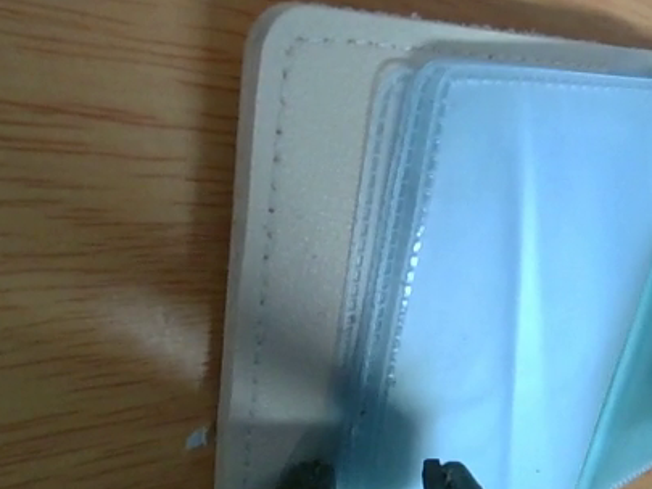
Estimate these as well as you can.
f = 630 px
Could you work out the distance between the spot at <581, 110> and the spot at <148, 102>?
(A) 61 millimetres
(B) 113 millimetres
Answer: A
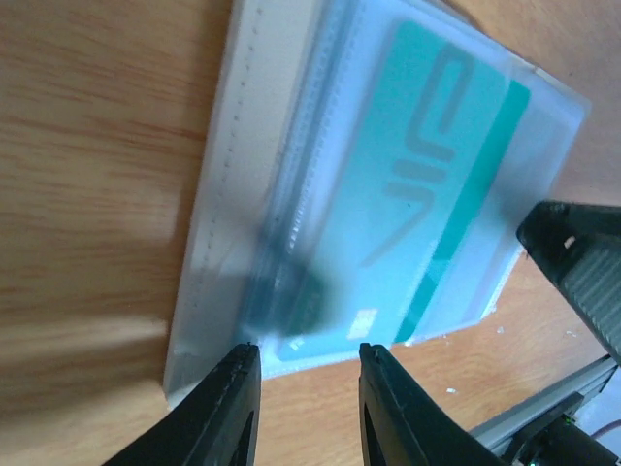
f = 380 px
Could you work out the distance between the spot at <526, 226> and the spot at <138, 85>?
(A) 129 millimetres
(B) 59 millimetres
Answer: A
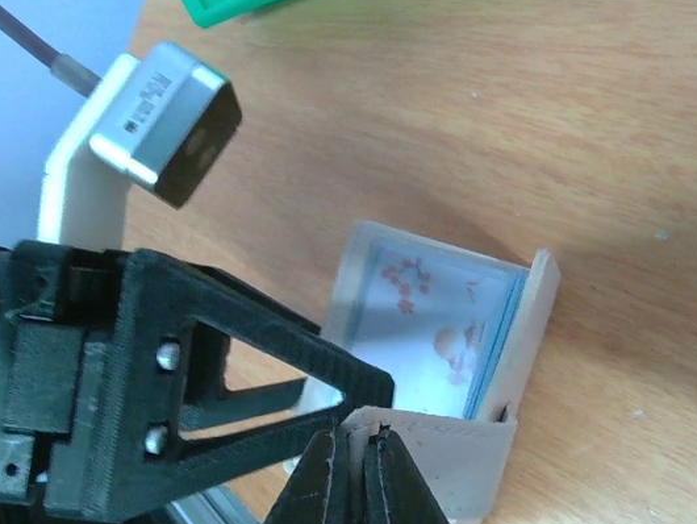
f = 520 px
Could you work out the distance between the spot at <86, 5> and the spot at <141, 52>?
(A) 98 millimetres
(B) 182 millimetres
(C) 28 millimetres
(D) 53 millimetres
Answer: A
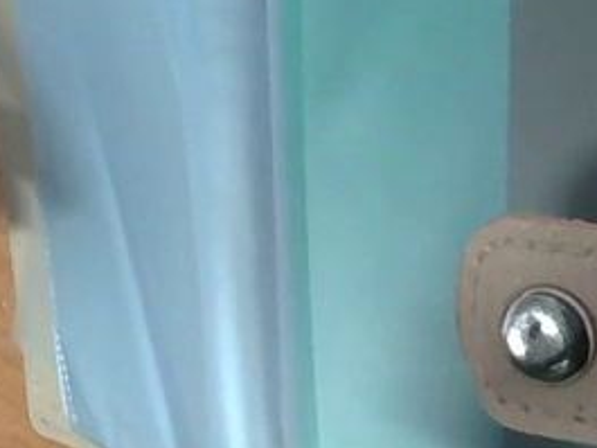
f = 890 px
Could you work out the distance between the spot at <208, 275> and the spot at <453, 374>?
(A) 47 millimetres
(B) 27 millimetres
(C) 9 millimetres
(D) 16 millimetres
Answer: A
